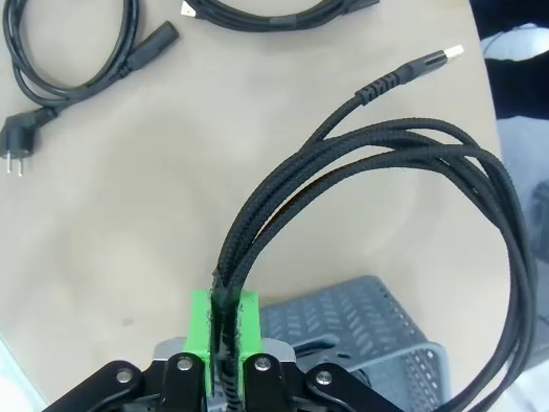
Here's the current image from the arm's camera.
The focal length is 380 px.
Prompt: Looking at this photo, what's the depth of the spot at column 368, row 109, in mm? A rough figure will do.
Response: 315 mm

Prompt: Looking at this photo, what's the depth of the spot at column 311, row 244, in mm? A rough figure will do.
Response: 347 mm

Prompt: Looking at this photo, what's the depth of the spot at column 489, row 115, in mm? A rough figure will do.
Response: 320 mm

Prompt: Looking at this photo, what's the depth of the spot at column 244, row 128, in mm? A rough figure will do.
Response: 314 mm

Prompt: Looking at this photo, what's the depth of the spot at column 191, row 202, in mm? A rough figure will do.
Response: 329 mm

